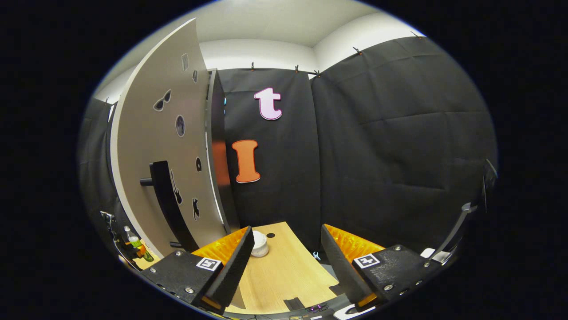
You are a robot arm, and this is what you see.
What's the length of the vector from pixel column 334, row 183 to pixel column 243, row 74?
Options: 25.1 centimeters | 117.2 centimeters | 54.3 centimeters

117.2 centimeters

Relative to the camera, is pixel column 345, row 86 nearer than pixel column 334, row 183?
Options: No | Yes

Yes

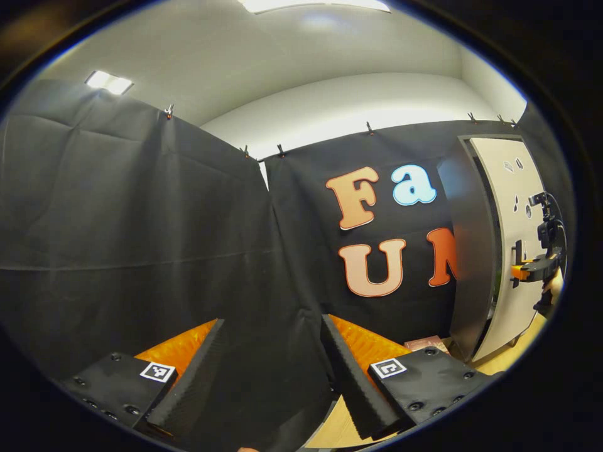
What's the length of the vector from pixel column 398, row 187 to pixel column 330, row 230?
Options: 80.9 centimeters | 45.0 centimeters

45.0 centimeters

Relative to the camera, is pixel column 398, row 187 nearer than pixel column 272, row 340?
Options: No | Yes

No

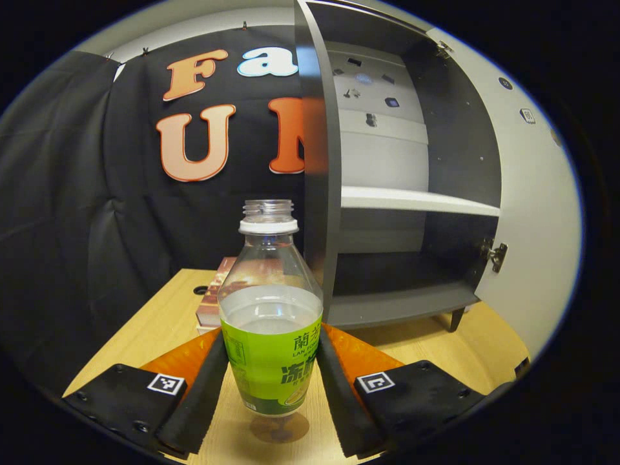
What's the length of the vector from pixel column 433, row 323 to pixel column 374, row 360?
Options: 12.5 centimeters | 6.4 centimeters | 24.2 centimeters | 47.0 centimeters

47.0 centimeters

Relative to the camera, is pixel column 126, row 245 nearer than pixel column 374, row 360?
Options: No | Yes

No

